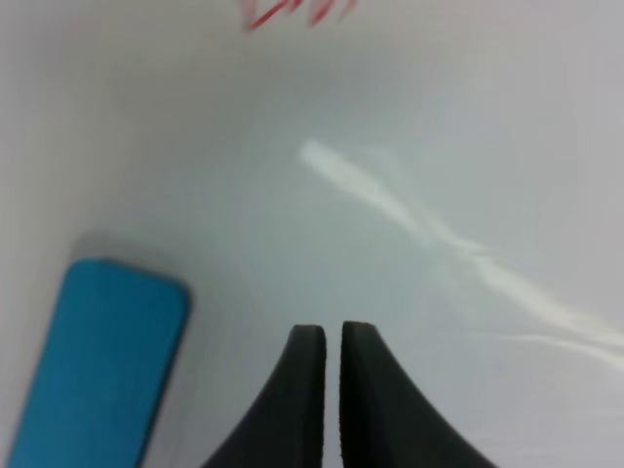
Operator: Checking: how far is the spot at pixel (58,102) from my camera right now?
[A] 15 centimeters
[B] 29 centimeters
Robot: [B] 29 centimeters
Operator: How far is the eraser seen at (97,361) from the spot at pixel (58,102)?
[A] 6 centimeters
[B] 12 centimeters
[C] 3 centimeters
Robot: [B] 12 centimeters
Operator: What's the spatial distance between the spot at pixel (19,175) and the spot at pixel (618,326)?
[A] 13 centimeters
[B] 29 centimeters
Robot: [B] 29 centimeters
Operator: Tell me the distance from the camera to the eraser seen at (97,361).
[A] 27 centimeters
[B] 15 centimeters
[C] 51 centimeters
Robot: [A] 27 centimeters
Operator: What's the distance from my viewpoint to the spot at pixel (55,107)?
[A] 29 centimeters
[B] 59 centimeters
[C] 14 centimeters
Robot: [A] 29 centimeters
